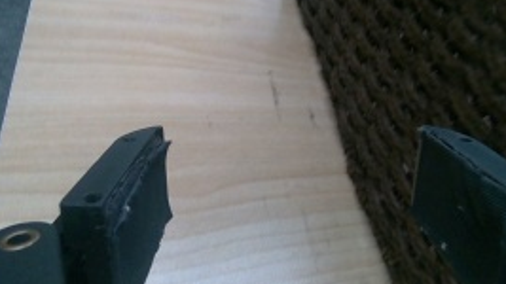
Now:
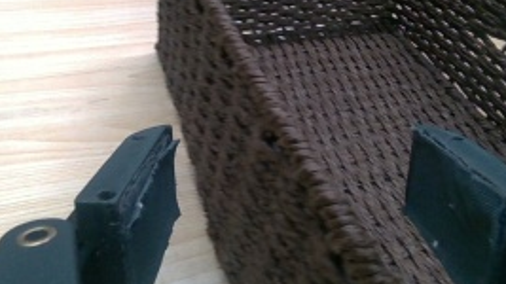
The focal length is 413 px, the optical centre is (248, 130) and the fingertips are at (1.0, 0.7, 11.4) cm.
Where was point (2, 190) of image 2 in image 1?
[142, 89]
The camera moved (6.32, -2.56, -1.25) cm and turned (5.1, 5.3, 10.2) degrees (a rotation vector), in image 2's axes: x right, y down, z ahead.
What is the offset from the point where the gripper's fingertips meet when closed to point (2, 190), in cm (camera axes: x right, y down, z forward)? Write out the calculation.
In image 1: (142, 89)
Lens distortion: small
With the camera's turn undone = (142, 89) rotated by (-5.1, -5.3, -10.2) degrees = (98, 148)
Disparity in x = 98 - 2 = 96 px
Pixels from centre = 98 - 248 = -150 px
Depth = (focal length * move right - pixels from centre * move ahead) / disparity = (413 * 6.32 - (-150) * (-1.25)) / 96 = (2610.16 - 187.5) / 96 = 2422.66 / 96 = 25.2 cm
Right of the camera: about -15.2 cm
Down from the camera: about 3.7 cm
Offset = (right, down, depth) - fingertips = (-15.2, 3.7, 25.2) - (1.0, 0.7, 11.4) = (-16.2, 3.0, 13.8) cm
Between the fingers? no
